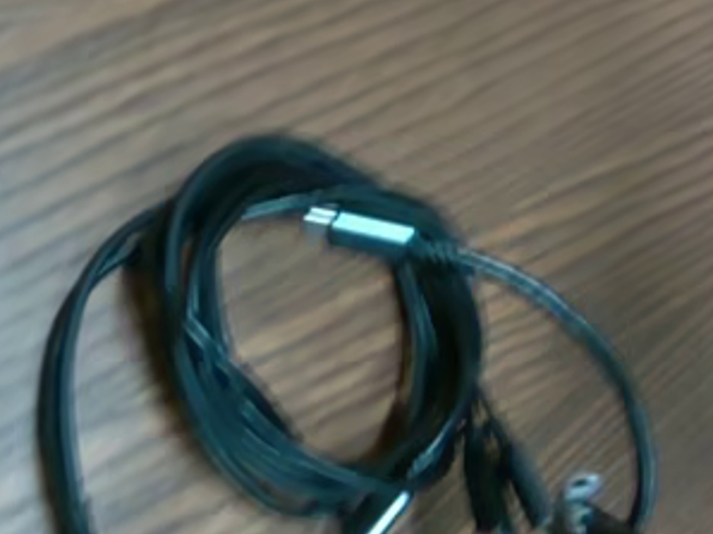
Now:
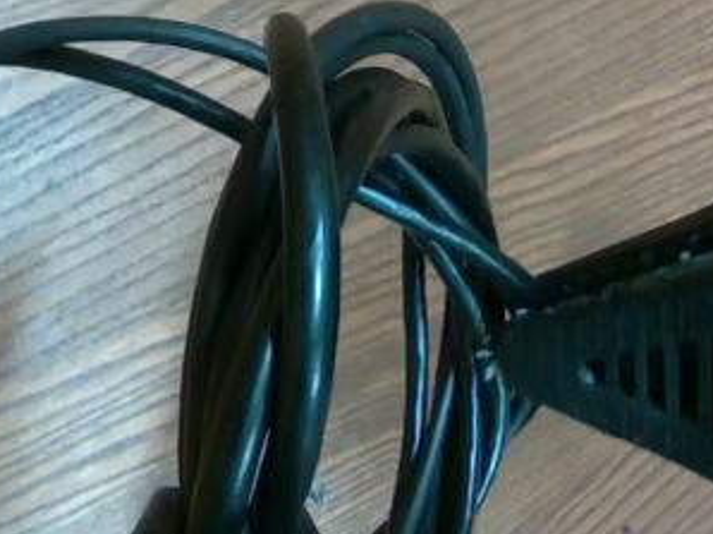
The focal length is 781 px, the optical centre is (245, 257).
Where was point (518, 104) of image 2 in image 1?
[475, 165]
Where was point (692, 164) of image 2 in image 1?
[685, 235]
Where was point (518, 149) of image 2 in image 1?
[480, 220]
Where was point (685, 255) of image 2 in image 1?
moved
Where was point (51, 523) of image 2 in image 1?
out of view
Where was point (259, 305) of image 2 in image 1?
on the gripper
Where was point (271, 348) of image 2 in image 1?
on the gripper
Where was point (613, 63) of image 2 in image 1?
[577, 119]
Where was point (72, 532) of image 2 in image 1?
out of view
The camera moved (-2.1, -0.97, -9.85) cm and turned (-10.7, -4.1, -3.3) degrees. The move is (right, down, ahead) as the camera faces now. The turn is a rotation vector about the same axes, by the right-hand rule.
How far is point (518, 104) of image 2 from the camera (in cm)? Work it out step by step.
In image 1: (475, 165)
Lens distortion: small
With the camera's turn undone = (475, 165) rotated by (10.7, 4.1, 3.3) degrees = (558, 24)
Parallax in y = 24 - 104 = -80 px
Pixels from centre = 24 - 257 = -233 px
Depth = (focal length * move down - pixels from centre * move ahead) / parallax = (781 * (-0.97) - (-233) * (-9.85)) / (-80) = (-757.57 - 2295.05) / (-80) = -3052.62 / (-80) = 38.2 cm
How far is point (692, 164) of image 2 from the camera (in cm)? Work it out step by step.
In image 1: (685, 235)
Lens distortion: small
With the camera's turn undone = (685, 235) rotated by (10.7, 4.1, 3.3) degrees = (777, 111)
Parallax in x = 777 - 692 = 85 px
Pixels from centre = 777 - 245 = 532 px
Depth = (focal length * move right - pixels from centre * move ahead) / parallax = (781 * (-2.1) - 532 * (-9.85)) / 85 = (-1640.1 - (-5240.2)) / 85 = 3600.1 / 85 = 42.4 cm
